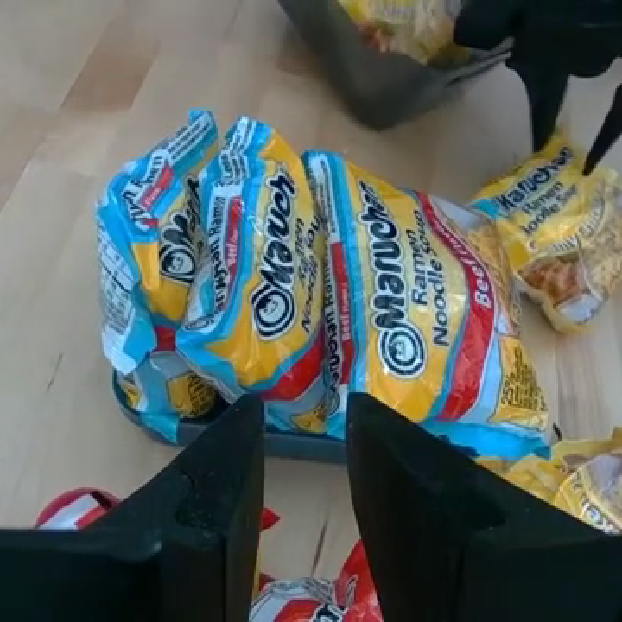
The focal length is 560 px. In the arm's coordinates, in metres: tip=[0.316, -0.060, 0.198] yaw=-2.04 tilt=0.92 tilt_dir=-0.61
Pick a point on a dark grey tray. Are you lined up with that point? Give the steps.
Dark grey tray: at (285, 446)
Where the gripper would land if it went straight down: (198, 566)
Error right in the image ≈ 0.036 m
Error up in the image ≈ 0.049 m
Image right, in the arm's axes = (cos(yaw), sin(yaw)) = (cos(-2.04), sin(-2.04)) = (-0.452, -0.892)
Image up, in the arm's axes = (-sin(yaw), cos(yaw)) = (0.892, -0.452)
Move = error right × image right + error up × image up = 0.036 × (-0.452, -0.892) + 0.049 × (0.892, -0.452) = (0.027, -0.054) m
Goal = tip + move = (0.316, -0.060) + (0.027, -0.054) = (0.343, -0.114) m
Length of the move = √(0.027² + (-0.054)²) = 0.060 m
Lined up (within 0.02 m)? 0.060 ≥ 0.02, so no
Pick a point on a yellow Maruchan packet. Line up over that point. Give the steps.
Yellow Maruchan packet: at (581, 227)
Where the gripper would land if it went straight down: (198, 566)
Error right in the image ≈ 0.243 m
Error up in the image ≈ 0.210 m
Image right, in the arm's axes = (cos(yaw), sin(yaw)) = (cos(-2.04), sin(-2.04)) = (-0.452, -0.892)
Image up, in the arm's axes = (-sin(yaw), cos(yaw)) = (0.892, -0.452)
Move = error right × image right + error up × image up = 0.243 × (-0.452, -0.892) + 0.210 × (0.892, -0.452) = (0.077, -0.312) m
Goal = tip + move = (0.316, -0.060) + (0.077, -0.312) = (0.393, -0.372) m
Length of the move = √(0.077² + (-0.312)²) = 0.321 m
Already lined up (within 0.02 m)? 0.321 ≥ 0.02, so no
